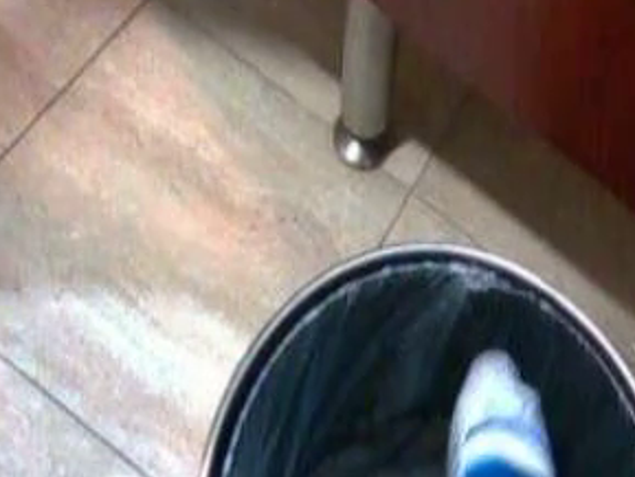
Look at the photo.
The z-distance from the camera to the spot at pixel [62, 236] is 684 millimeters.
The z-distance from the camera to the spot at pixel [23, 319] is 652 millimeters.
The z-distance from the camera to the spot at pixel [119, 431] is 616 millimeters.
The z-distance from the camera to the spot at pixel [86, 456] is 608 millimeters.
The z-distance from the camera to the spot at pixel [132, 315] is 656 millimeters.
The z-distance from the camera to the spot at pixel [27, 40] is 766 millimeters.
